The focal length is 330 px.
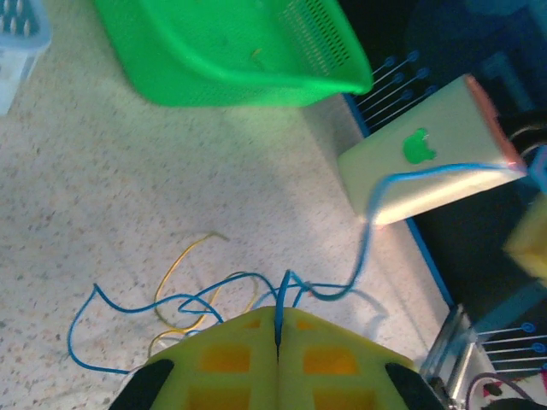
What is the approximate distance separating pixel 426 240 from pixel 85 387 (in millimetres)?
614

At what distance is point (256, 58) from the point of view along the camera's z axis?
1.519ft

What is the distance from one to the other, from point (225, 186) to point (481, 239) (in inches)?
19.64

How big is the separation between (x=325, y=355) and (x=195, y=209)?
24.4cm

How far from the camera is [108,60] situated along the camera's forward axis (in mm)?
298

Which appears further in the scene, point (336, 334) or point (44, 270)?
point (44, 270)

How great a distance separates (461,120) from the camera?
38.8cm

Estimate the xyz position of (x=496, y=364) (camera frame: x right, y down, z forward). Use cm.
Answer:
(41.5, 29.8, 61.3)

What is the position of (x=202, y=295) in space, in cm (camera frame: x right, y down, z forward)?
(-5.8, 7.4, 27.1)

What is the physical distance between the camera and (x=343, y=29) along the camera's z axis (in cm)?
49.6

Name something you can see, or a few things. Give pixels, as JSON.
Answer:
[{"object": "yellow cable", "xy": [177, 262]}, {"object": "blue cable", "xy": [366, 224]}]

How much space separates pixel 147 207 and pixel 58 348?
0.11 m

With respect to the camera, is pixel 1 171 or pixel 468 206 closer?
pixel 1 171

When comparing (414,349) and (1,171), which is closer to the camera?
(1,171)

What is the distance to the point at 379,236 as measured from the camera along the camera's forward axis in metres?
0.52

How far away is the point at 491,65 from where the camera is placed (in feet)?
1.77

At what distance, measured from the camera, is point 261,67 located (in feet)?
1.52

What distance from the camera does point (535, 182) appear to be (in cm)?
52.9
